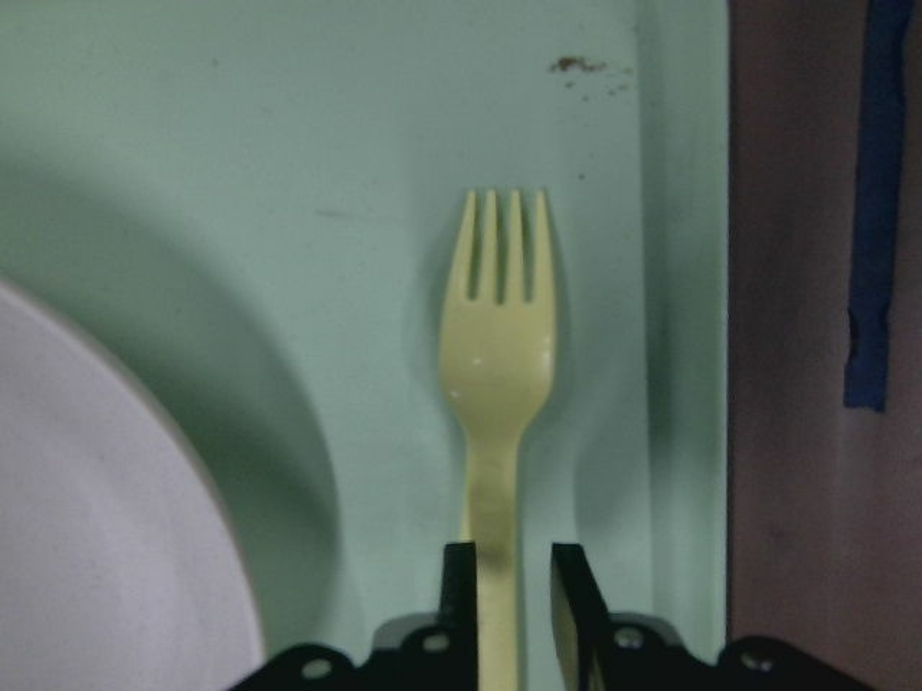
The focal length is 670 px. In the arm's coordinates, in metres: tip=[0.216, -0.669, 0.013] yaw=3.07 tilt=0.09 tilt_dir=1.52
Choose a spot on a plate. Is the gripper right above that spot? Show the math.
Plate: at (126, 589)
Where the gripper would land: (513, 588)
Offset right in the image: about -0.098 m
Offset up in the image: about -0.003 m
Image right, in the arm's axes = (cos(yaw), sin(yaw)) = (cos(3.07), sin(3.07)) = (-0.997, 0.072)
Image up, in the arm's axes = (-sin(yaw), cos(yaw)) = (-0.072, -0.997)
Move = offset right * image right + offset up * image up = -0.098 * (-0.997, 0.072) + (-0.003) * (-0.072, -0.997) = (0.098, -0.004) m
New position = tip + move = (0.216, -0.669) + (0.098, -0.004) = (0.314, -0.673) m
Length of the move = sqrt(0.098^2 + (-0.004)^2) = 0.098 m
Lined up (within 0.02 m)? 0.098 >= 0.02, so no
